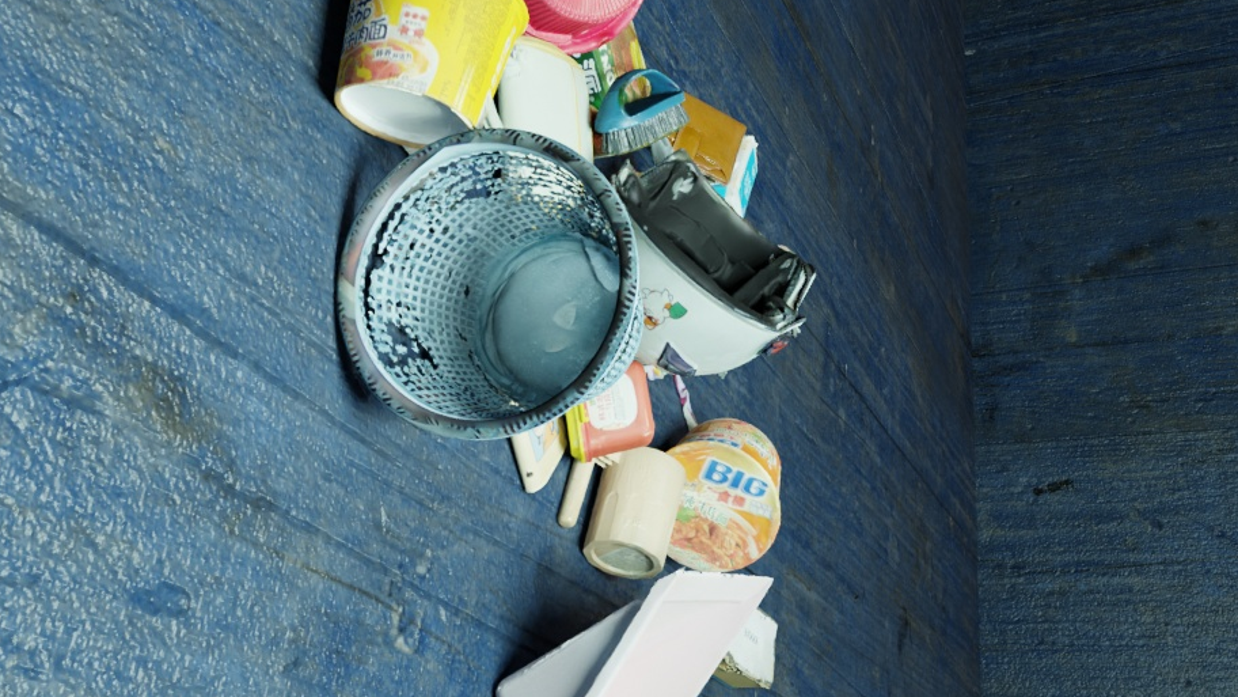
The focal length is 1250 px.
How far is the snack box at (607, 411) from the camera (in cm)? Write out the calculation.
Opposite edges: (566, 424), (650, 401)
True size ≈ 8.2 cm
Size in pixels = √((650 − 566)² + (424 − 401)²) = 87 px
Distance = focal length × true size ÷ size in pixels = 1250 × 8.2 ÷ 87 = 117.8 cm
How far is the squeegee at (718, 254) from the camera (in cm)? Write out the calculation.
Opposite edges: (667, 138), (667, 371)
True size ≈ 25.7 cm
Size in pixels = 371 − 138 = 233 px
Distance = focal length × true size ÷ size in pixels = 1250 × 25.7 ÷ 233 = 137.9 cm
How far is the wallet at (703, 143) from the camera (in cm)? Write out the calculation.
Opposite edges: (670, 136), (732, 171)
True size ≈ 8.3 cm
Size in pixels = √((732 − 670)² + (171 − 136)²) = 71 px
Distance = focal length × true size ÷ size in pixels = 1250 × 8.3 ÷ 71 = 146.1 cm
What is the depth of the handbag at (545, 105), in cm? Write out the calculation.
Opposite edges: (524, 35), (591, 160)
True size ≈ 12.8 cm
Size in pixels = √((591 − 524)² + (160 − 35)²) = 142 px
Distance = focal length × true size ÷ size in pixels = 1250 × 12.8 ÷ 142 = 112.7 cm
